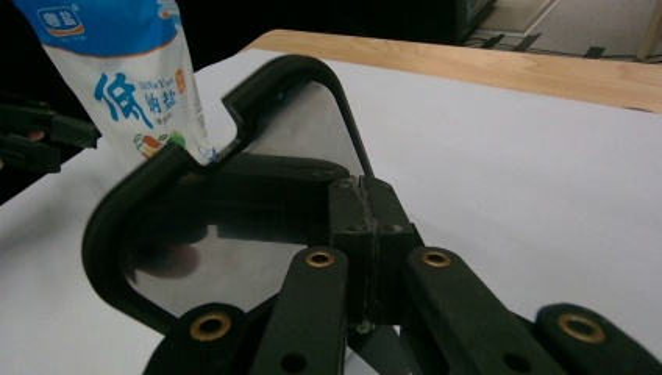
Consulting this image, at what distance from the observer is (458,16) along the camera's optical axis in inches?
56.49

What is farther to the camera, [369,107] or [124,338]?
[369,107]

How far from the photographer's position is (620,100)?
0.271 m

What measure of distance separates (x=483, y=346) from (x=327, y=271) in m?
0.030

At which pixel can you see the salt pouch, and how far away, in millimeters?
(125,80), 241 millimeters

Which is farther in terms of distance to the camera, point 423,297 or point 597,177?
point 597,177

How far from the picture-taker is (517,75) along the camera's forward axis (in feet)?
1.081

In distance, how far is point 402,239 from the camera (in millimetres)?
79

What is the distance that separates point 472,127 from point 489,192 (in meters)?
0.070

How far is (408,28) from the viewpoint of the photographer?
1423mm

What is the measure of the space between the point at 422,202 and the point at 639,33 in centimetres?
156.5

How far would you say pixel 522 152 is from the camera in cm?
24.3

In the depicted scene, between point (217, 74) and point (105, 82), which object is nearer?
point (105, 82)

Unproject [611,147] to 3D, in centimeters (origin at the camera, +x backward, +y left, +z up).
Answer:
(-22.2, -18.6, 2.6)

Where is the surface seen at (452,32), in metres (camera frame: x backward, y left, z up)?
(-1.456, -0.524, 0.668)

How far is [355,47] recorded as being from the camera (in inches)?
18.62

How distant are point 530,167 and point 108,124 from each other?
1.044 feet

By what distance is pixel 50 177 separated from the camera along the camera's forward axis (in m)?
0.456
